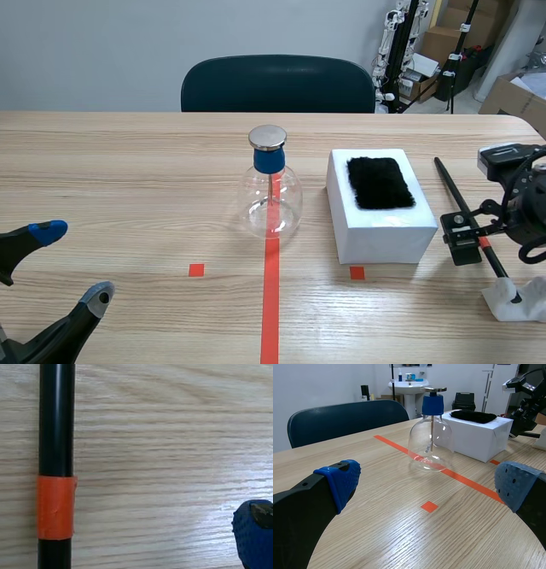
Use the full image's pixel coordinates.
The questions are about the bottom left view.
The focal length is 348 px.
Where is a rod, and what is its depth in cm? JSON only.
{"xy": [57, 413], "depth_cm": 12.3}
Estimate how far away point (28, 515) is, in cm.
14.5
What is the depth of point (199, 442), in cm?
16.2
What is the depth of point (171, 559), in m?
0.169
